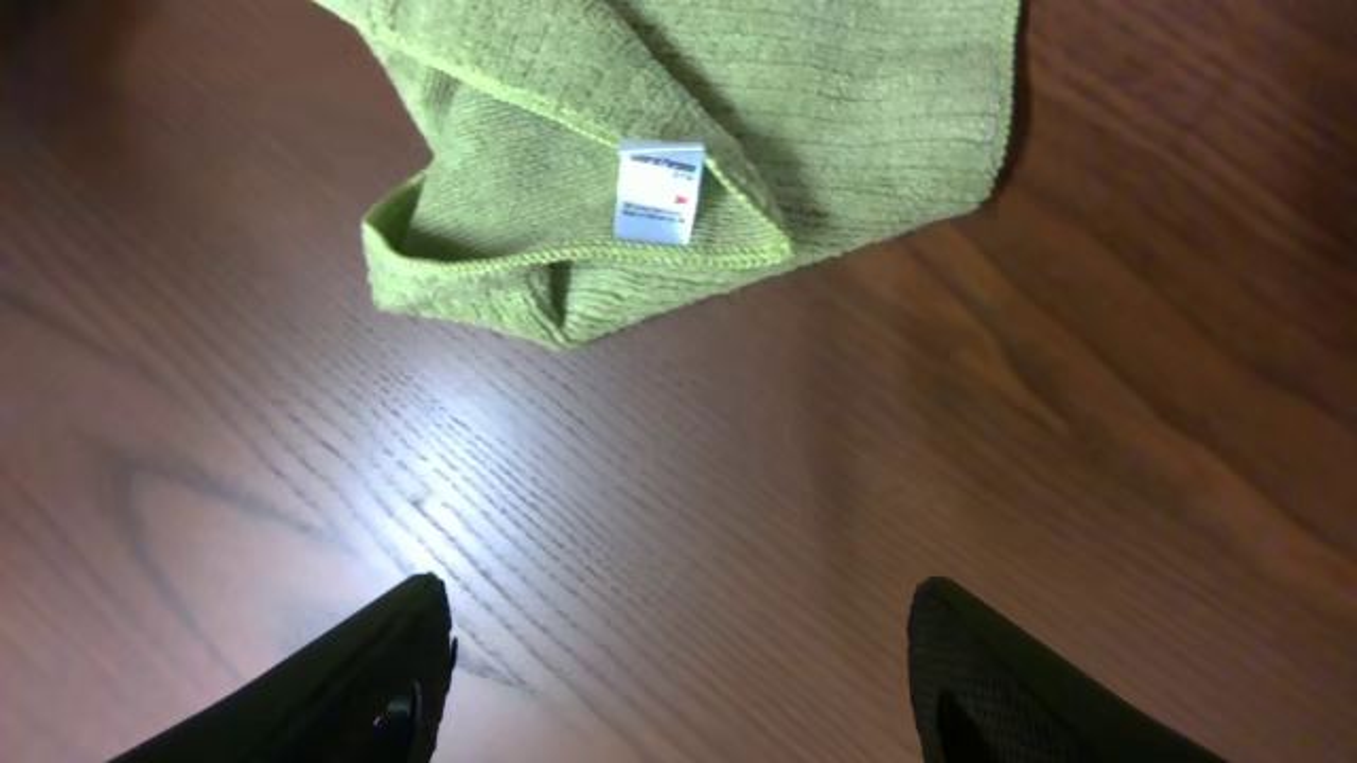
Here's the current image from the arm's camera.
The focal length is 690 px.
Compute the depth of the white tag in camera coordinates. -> 19.3 cm
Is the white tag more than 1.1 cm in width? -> Yes
